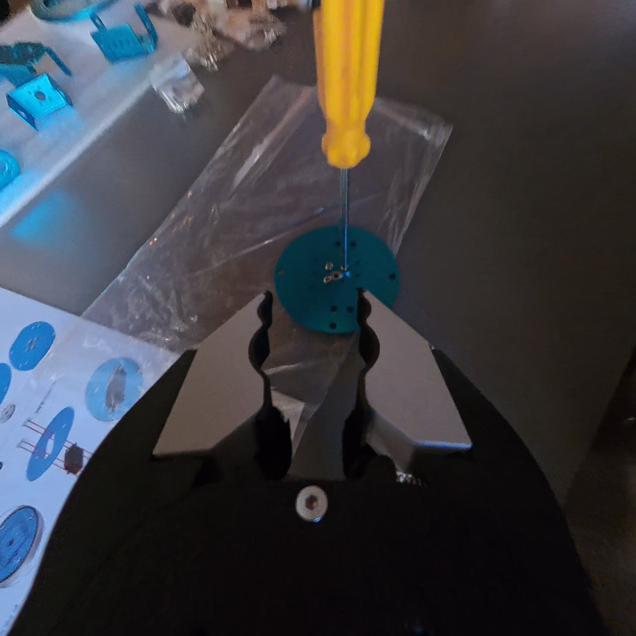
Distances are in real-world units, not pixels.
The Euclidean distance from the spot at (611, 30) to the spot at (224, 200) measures 0.333 metres.
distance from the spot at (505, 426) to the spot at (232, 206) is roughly 0.214 metres
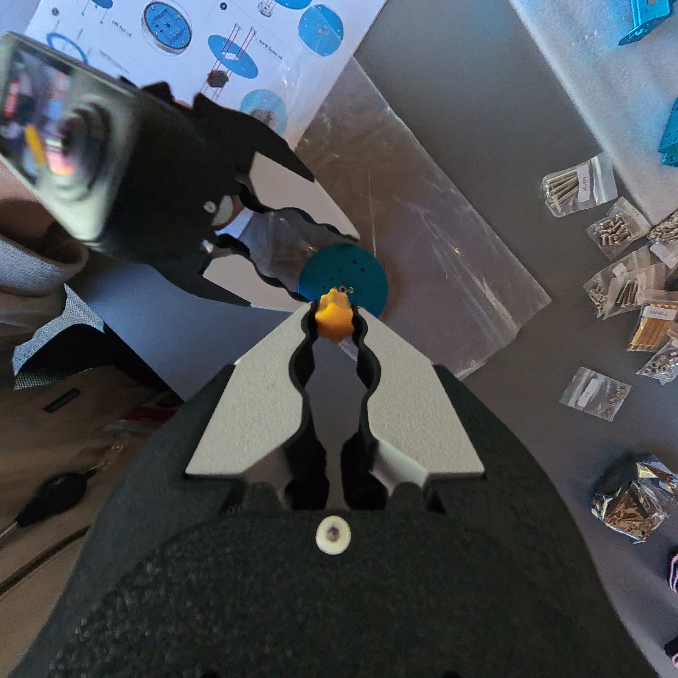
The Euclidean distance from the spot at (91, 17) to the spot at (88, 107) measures 0.259 metres.
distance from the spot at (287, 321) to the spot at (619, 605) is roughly 0.496 metres
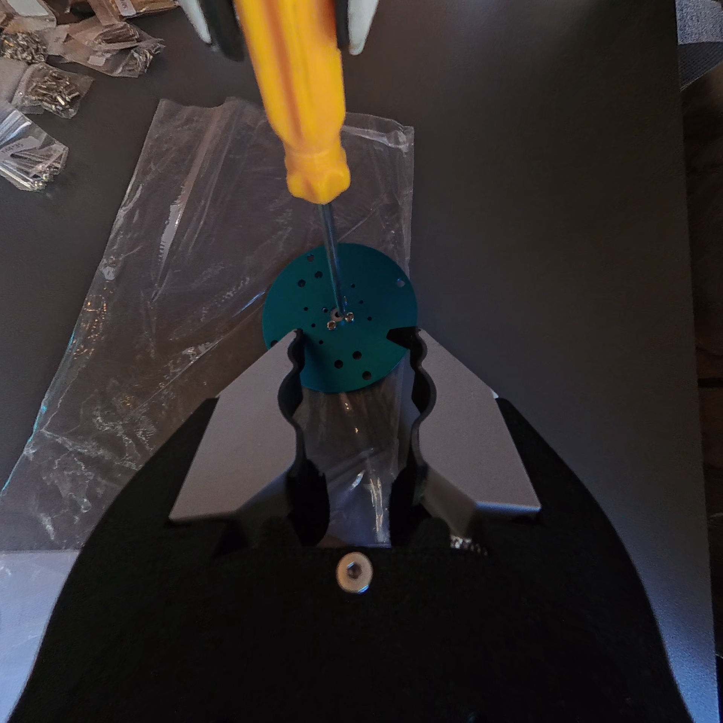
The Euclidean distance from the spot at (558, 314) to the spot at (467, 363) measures 0.057 metres.
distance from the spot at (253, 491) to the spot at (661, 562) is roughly 0.173 metres
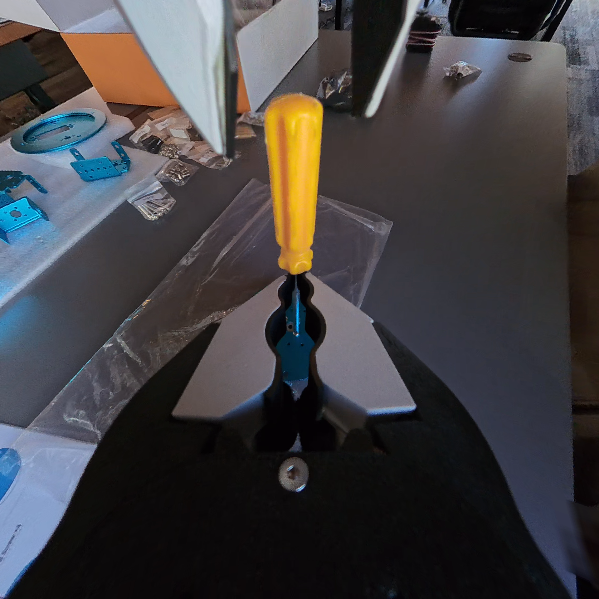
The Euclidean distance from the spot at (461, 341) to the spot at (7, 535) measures 0.308 metres.
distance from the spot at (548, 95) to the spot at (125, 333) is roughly 0.591 metres
